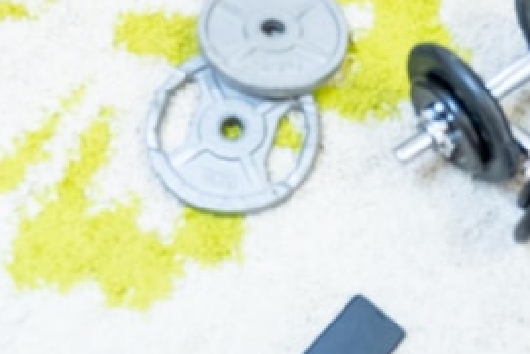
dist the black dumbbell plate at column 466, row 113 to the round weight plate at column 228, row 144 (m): 0.31
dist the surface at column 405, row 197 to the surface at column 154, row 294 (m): 0.32
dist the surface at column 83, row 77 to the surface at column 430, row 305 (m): 0.50
